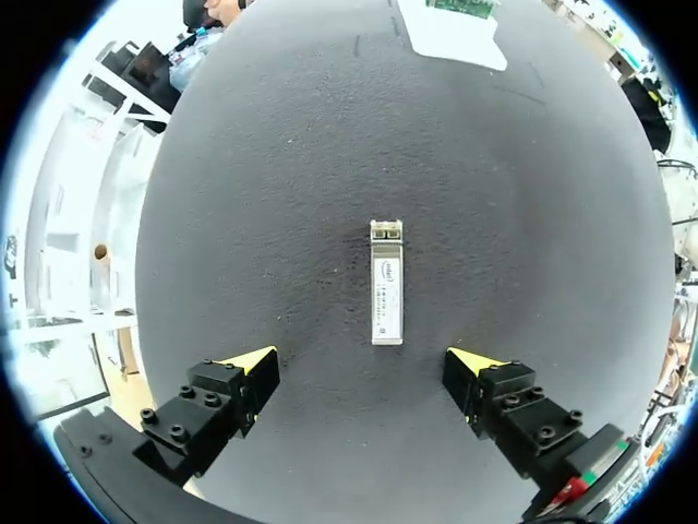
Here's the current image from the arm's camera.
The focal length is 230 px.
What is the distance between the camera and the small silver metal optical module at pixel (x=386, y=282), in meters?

0.10m

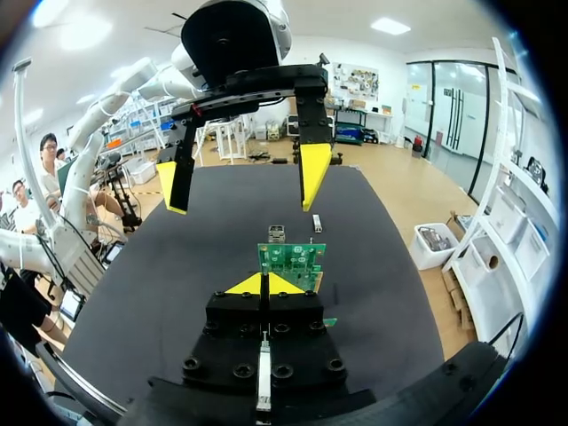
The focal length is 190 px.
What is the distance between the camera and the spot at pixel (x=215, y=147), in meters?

3.44m

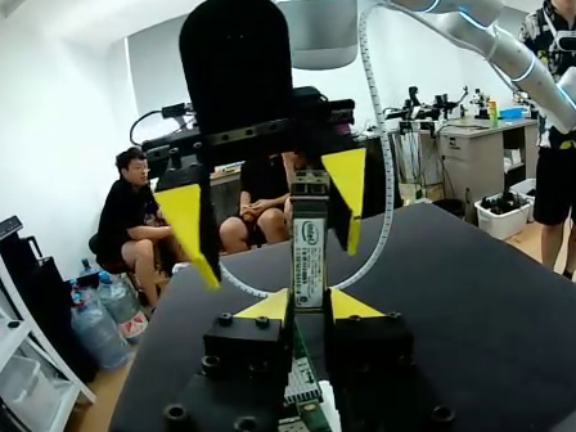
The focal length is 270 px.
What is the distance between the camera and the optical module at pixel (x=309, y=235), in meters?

0.10m

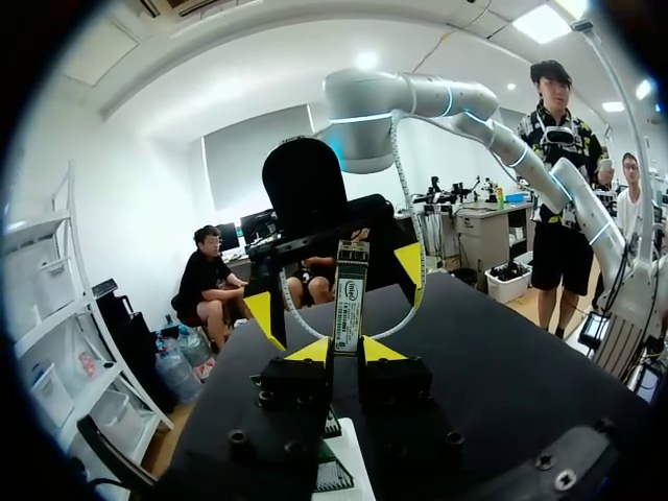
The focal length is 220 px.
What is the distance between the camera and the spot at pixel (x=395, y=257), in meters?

0.15m

